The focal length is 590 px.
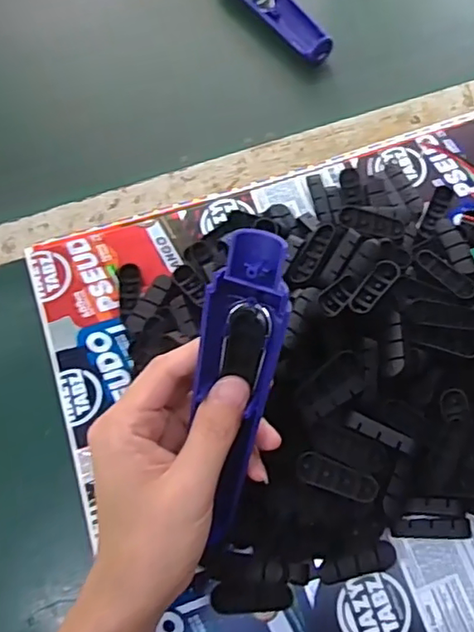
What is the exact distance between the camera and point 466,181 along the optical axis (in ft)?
1.51

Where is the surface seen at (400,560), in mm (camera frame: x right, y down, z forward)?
(102, 152, 359)

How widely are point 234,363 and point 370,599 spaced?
17.7cm

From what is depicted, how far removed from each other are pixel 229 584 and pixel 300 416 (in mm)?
108

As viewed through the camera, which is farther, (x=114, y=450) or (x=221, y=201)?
(x=221, y=201)

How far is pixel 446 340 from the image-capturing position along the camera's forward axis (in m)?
0.39

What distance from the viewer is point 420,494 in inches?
13.88

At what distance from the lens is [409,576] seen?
355 mm

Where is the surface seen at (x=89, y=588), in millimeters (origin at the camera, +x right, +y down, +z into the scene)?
(-71, 132, 293)

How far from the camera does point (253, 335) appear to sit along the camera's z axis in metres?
0.29

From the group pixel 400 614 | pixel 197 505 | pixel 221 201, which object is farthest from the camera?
pixel 221 201

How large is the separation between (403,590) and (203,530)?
147mm

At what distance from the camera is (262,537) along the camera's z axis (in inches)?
13.93

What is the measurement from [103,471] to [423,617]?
0.21m

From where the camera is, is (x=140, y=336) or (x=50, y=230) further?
(x=50, y=230)

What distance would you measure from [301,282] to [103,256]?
15.8 cm

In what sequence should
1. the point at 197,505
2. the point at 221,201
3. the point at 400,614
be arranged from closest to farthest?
the point at 197,505 < the point at 400,614 < the point at 221,201

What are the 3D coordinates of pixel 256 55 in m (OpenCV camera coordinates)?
(0.020, -0.256, 0.578)

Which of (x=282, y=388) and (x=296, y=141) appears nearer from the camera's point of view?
(x=282, y=388)

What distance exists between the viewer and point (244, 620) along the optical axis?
1.162 ft

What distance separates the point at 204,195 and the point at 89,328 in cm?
14.2

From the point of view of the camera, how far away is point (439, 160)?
1.535 feet

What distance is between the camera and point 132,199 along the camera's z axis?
1.623 ft
